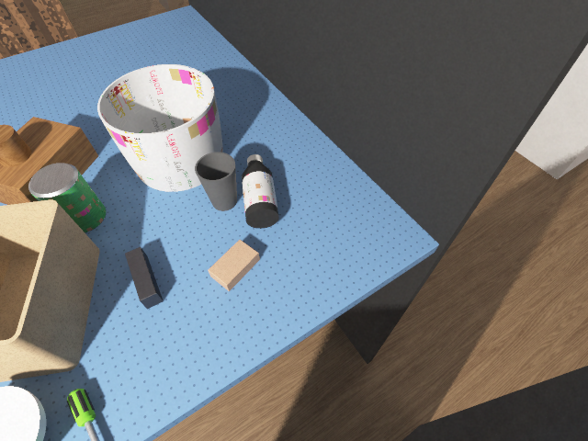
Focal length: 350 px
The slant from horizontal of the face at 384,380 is 0°.
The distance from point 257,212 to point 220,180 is 8.0 centimeters.
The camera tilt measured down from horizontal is 55°.
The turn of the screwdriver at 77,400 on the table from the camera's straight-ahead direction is 39°.
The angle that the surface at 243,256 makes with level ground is 0°.
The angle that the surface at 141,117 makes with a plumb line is 4°.
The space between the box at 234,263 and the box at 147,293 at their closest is 8.1 centimeters.
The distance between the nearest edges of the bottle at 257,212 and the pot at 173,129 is 5.7 centimeters.
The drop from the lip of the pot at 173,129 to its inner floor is 14.9 centimeters.
